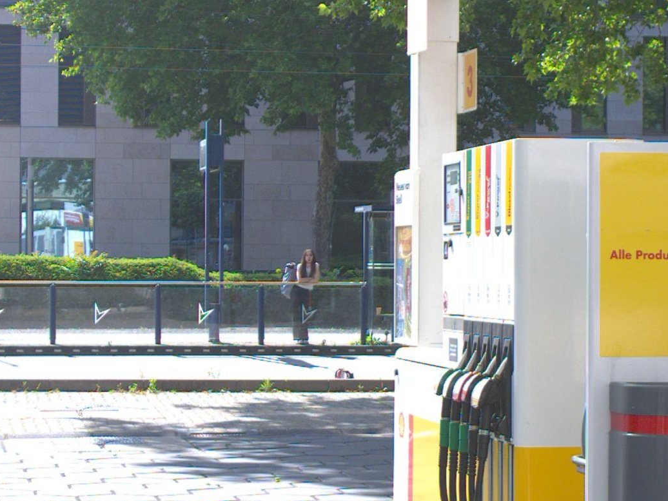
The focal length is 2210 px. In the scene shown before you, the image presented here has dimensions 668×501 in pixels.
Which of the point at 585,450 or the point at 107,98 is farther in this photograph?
the point at 107,98

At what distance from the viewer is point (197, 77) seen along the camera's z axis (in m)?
59.7

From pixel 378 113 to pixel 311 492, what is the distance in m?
46.9

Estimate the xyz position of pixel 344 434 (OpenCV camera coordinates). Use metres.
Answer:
(0.09, 1.64, 19.72)

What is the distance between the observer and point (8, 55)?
73516mm

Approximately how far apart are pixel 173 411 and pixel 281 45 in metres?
37.0

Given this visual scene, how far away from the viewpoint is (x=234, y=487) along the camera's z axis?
589 inches

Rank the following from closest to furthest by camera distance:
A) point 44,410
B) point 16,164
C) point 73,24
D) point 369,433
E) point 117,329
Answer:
point 369,433 < point 44,410 < point 117,329 < point 73,24 < point 16,164

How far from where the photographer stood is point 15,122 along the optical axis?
7341 centimetres

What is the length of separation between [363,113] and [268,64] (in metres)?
3.11

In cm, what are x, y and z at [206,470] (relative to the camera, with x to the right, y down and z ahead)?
(-94, 161, 1622)

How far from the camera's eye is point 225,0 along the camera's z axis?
5953 cm

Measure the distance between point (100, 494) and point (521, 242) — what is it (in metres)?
6.20

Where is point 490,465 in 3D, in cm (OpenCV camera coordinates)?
(63, 86, 889)

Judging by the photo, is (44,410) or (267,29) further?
(267,29)

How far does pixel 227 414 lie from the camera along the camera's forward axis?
2125 centimetres

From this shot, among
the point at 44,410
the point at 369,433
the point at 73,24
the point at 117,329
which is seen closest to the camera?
the point at 369,433

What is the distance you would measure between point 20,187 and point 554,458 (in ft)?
216

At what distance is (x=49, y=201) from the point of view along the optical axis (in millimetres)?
68780

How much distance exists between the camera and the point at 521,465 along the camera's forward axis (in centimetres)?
876

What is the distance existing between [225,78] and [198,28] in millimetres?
4432

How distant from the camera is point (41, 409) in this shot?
849 inches

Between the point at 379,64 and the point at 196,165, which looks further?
the point at 196,165
